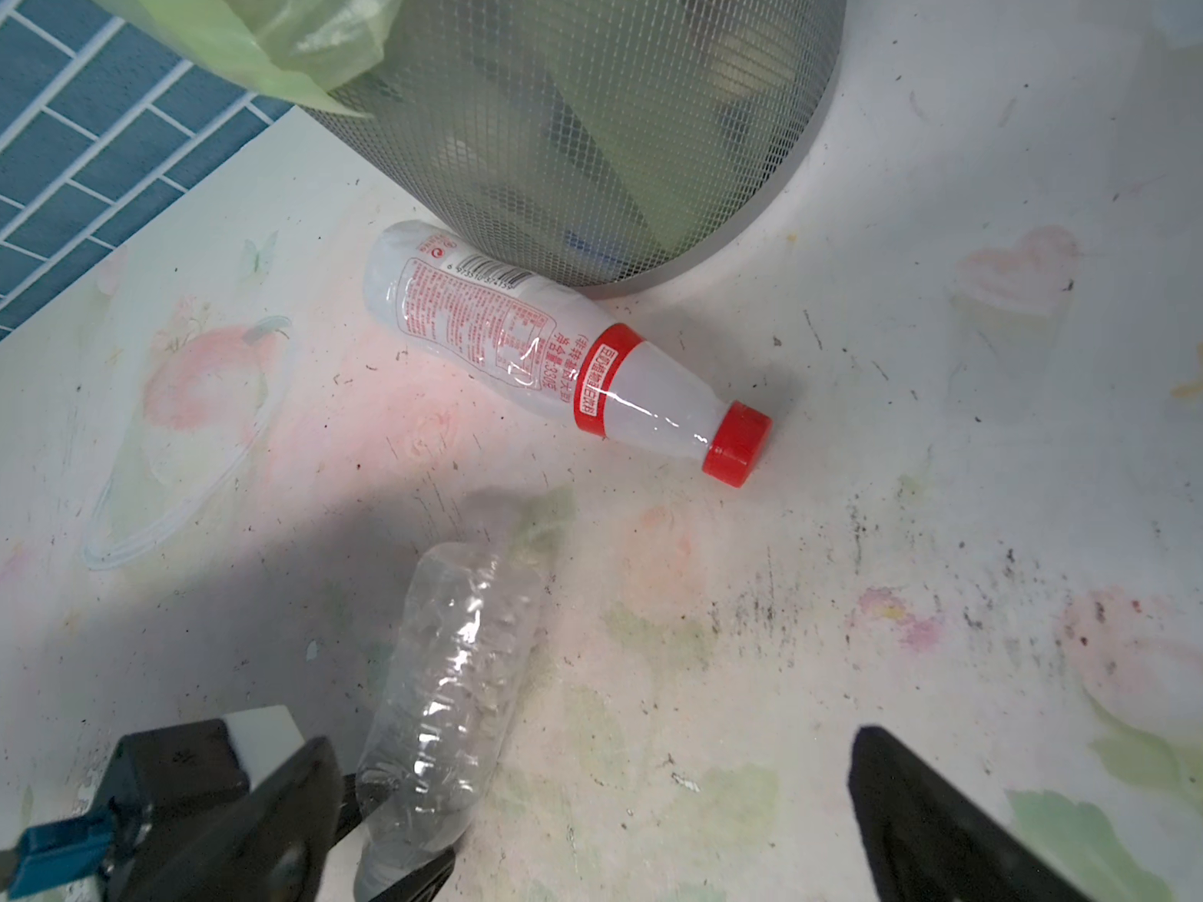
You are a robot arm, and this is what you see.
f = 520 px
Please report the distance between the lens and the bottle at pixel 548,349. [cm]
It's roughly 21.7 cm from the lens.
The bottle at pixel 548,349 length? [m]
About 0.199 m.
